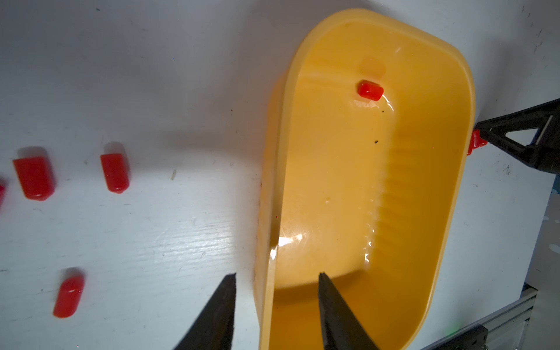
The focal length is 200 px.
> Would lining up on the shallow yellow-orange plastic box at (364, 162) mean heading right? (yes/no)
yes
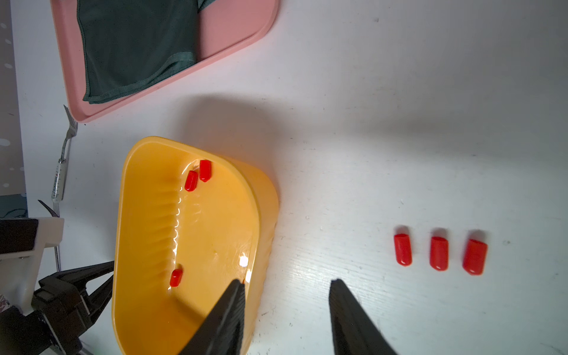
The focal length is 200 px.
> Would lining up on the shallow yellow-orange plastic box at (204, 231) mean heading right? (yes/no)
no
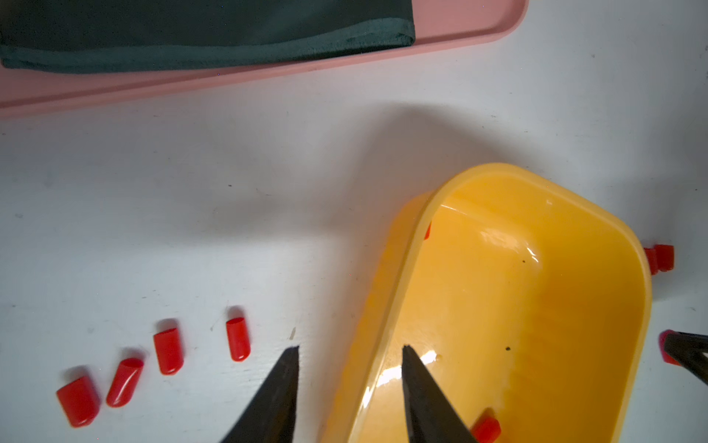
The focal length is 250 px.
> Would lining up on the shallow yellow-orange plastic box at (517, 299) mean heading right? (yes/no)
yes
